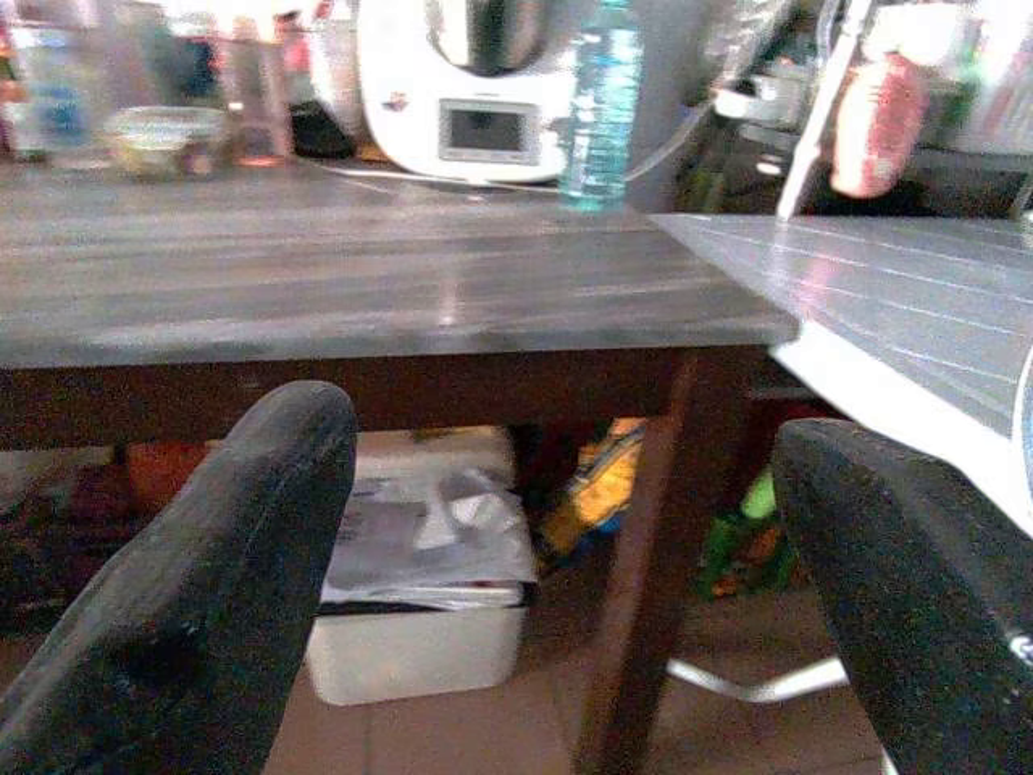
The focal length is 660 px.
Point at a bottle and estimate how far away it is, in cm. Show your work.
Position in the image: (607, 41)
Edges: (571, 101), (635, 109)
Apparent span = √((635 − 571)² + (109 − 101)²) = 64 px
Physical span ≈ 6.9 cm
Distance from the camera = focal length × physical span ÷ apparent span = 660 × 6.9 ÷ 64 = 71.2 cm
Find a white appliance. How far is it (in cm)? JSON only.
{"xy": [446, 121], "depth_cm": 76.2}
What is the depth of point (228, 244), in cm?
53.9
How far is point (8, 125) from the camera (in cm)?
72.4
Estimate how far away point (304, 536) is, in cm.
8.0
